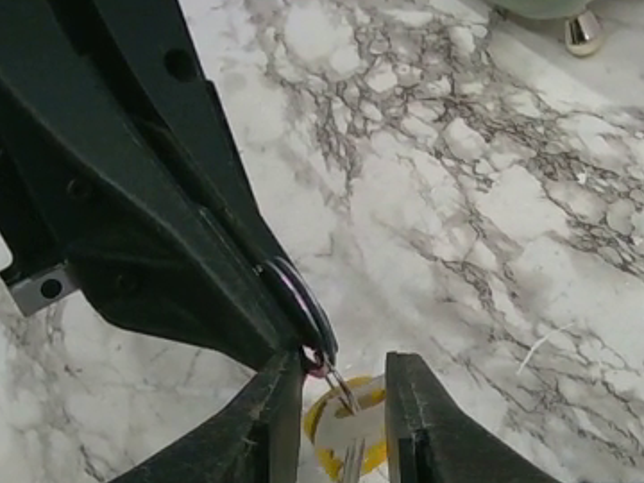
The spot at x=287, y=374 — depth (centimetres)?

13 centimetres.

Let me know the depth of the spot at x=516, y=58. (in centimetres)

49 centimetres.

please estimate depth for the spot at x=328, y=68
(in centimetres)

55 centimetres.

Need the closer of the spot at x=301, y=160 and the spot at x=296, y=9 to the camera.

The spot at x=301, y=160.

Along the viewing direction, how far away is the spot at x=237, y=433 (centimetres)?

10 centimetres.

